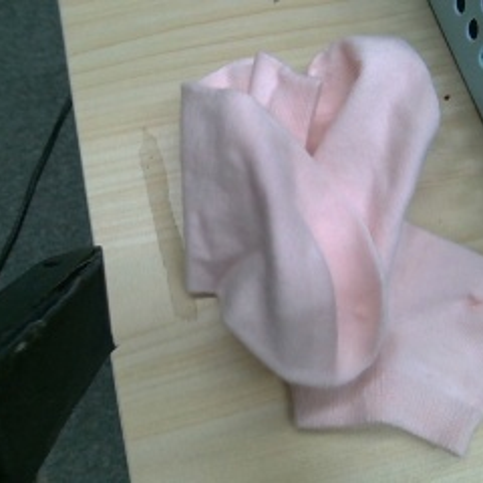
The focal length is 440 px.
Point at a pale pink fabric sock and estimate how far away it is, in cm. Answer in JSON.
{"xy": [373, 310], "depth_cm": 16.2}
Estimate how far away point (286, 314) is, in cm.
15.5
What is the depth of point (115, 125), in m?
0.202
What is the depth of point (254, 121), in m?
0.167
